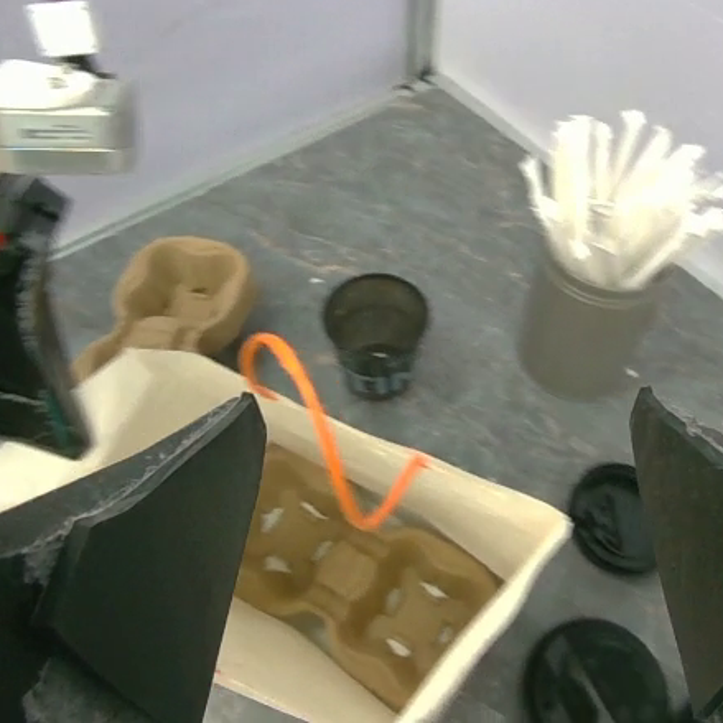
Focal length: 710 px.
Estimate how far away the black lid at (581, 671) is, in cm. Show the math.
Real size ≈ 8.3 cm
Endpoints: (526, 671), (661, 671)
Size in pixels = 661 - 526 = 135 px
Depth = focal length * real size / size in pixels = 710 * 8.3 / 135 = 43.7 cm
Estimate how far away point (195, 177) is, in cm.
80.1
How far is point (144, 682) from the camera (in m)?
0.091
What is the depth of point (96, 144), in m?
0.239
